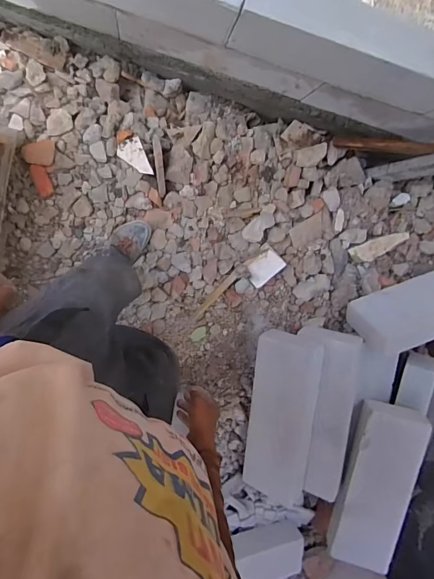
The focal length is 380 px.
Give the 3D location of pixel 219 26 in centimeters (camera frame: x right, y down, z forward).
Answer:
(0.6, -67.9, 95.1)

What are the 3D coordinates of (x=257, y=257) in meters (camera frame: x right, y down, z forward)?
(0.154, -0.129, 1.488)

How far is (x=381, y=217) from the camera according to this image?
5.119 ft

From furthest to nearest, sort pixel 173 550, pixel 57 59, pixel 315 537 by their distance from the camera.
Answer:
1. pixel 315 537
2. pixel 57 59
3. pixel 173 550

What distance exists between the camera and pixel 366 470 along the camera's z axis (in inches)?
61.44

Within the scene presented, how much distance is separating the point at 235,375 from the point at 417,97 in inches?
43.62

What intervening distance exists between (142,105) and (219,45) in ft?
1.466

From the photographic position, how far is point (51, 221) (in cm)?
126.5

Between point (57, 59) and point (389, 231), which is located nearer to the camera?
point (57, 59)

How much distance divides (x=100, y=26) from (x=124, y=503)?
1.316 meters

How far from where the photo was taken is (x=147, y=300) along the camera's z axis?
1.420 metres

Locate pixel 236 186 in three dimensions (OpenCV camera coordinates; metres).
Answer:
(0.070, -0.391, 1.429)

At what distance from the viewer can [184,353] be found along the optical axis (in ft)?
4.974

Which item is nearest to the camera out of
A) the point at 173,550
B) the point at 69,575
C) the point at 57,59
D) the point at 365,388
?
the point at 69,575

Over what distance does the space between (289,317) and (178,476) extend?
1.276 meters

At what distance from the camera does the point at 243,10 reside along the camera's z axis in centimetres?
84.3

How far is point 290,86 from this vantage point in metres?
1.189

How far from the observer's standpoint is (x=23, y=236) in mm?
1267

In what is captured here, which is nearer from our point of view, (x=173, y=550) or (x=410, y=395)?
(x=173, y=550)

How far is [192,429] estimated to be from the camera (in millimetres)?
692

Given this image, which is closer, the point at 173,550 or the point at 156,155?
the point at 173,550

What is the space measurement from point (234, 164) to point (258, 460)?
3.856ft

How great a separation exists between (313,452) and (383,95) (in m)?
1.283
